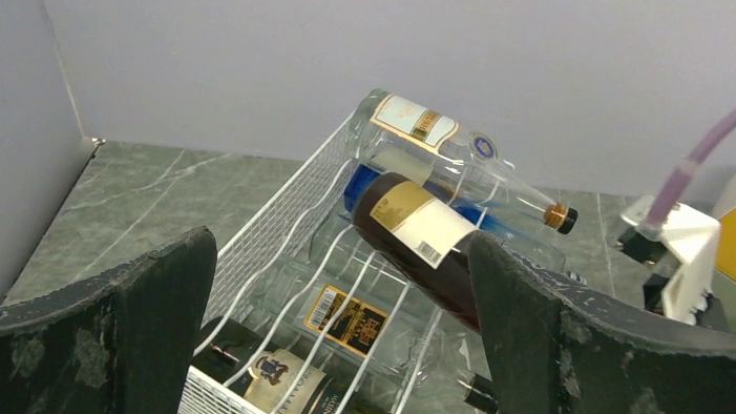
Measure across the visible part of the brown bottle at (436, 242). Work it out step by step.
Physical span ≈ 7.0 cm
Endpoints: (407, 276), (460, 216)
Apparent span = √((460 - 407)² + (276 - 216)²) = 80 px
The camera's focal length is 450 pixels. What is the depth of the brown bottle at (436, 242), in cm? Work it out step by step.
Distance = focal length · physical span / apparent span = 450 · 7.0 / 80 = 39.4 cm
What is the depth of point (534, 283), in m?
0.097
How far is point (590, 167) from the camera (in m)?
0.708
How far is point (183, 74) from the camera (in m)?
0.607
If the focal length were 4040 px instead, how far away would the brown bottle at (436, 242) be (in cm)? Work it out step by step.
Distance = focal length · physical span / apparent span = 4040 · 7.0 / 80 = 353.5 cm
